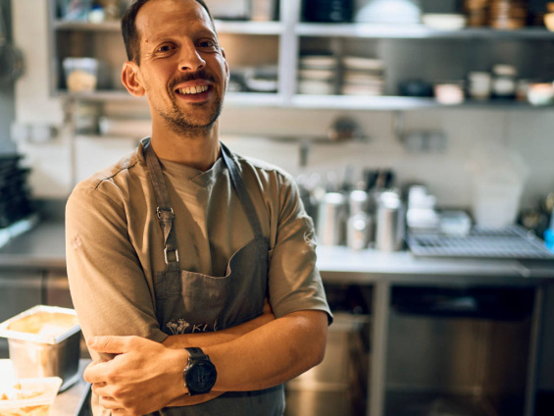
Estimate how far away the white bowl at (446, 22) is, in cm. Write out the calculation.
Endpoints: (421, 21), (466, 21)
Real size ~ 21.6 cm
Size in pixels = 466 - 421 = 45 px
Focal length ~ 590 px
Distance from the camera = focal length * real size / size in pixels = 590 * 21.6 / 45 = 283.2 cm
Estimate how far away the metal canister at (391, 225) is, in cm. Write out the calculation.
Endpoints: (391, 191), (389, 252)
Real size ~ 29.4 cm
Size in pixels = sqrt((391 - 389)**2 + (252 - 191)**2) = 61 px
Distance from the camera = focal length * real size / size in pixels = 590 * 29.4 / 61 = 284.4 cm
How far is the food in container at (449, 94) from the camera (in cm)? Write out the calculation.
Endpoints: (433, 93), (464, 93)
Real size ~ 14.8 cm
Size in pixels = 464 - 433 = 31 px
Distance from the camera = focal length * real size / size in pixels = 590 * 14.8 / 31 = 281.7 cm
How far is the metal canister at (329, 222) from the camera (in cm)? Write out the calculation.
Endpoints: (334, 192), (328, 245)
Real size ~ 26.5 cm
Size in pixels = sqrt((334 - 328)**2 + (245 - 192)**2) = 53 px
Distance from the camera = focal length * real size / size in pixels = 590 * 26.5 / 53 = 295.0 cm
